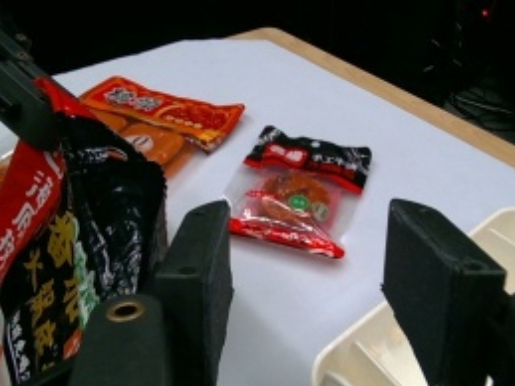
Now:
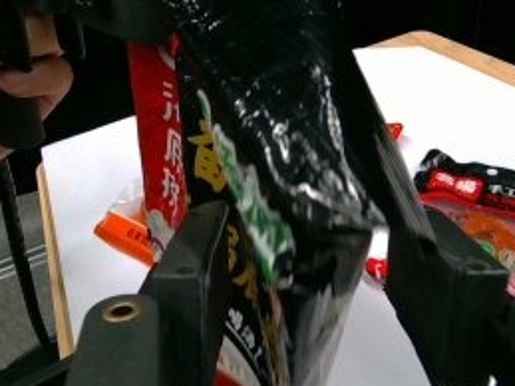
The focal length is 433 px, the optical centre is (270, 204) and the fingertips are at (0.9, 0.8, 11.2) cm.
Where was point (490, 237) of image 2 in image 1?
[306, 193]
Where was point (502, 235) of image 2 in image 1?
[316, 192]
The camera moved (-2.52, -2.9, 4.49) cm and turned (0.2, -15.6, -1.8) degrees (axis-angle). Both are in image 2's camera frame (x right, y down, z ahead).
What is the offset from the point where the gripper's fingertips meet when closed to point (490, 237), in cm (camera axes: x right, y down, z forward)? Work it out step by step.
Match in image 1: (306, 193)
Lens distortion: small
Without the rotation = (306, 193) rotated by (-0.2, 15.6, 1.8) degrees = (431, 197)
Disparity in x = 431 - 490 = -59 px
Pixels from centre = 431 - 270 = 161 px
Depth = (focal length * move right - pixels from centre * move ahead) / disparity = (433 * (-2.52) - 161 * 4.49) / (-59) = (-1091.16 - 722.89) / (-59) = -1814.05 / (-59) = 30.7 cm
Right of the camera = (x - centre x) * depth / focal length = (490 - 270) * 30.7 / 433 = 15.6 cm
Down from the camera = (y - centre y) * depth / focal length = (237 - 204) * 30.7 / 433 = 2.3 cm
Offset = (right, down, depth) - fingertips = (15.6, 2.3, 30.7) - (0.9, 0.8, 11.2) = (14.7, 1.5, 19.5) cm
Would the fingertips close on that exact spot? no
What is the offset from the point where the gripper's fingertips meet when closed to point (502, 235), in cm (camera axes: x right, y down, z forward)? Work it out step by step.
Match in image 1: (316, 192)
Lens distortion: small
Without the rotation = (316, 192) rotated by (-0.2, 15.6, 1.8) degrees = (442, 196)
Disparity in x = 442 - 502 = -60 px
Pixels from centre = 442 - 270 = 172 px
Depth = (focal length * move right - pixels from centre * move ahead) / disparity = (433 * (-2.52) - 172 * 4.49) / (-60) = (-1091.16 - 772.28) / (-60) = -1863.44 / (-60) = 31.1 cm
Right of the camera = (x - centre x) * depth / focal length = (502 - 270) * 31.1 / 433 = 16.7 cm
Down from the camera = (y - centre y) * depth / focal length = (235 - 204) * 31.1 / 433 = 2.2 cm
Offset = (right, down, depth) - fingertips = (16.7, 2.2, 31.1) - (0.9, 0.8, 11.2) = (15.8, 1.4, 19.9) cm
Would the fingertips close on that exact spot? no
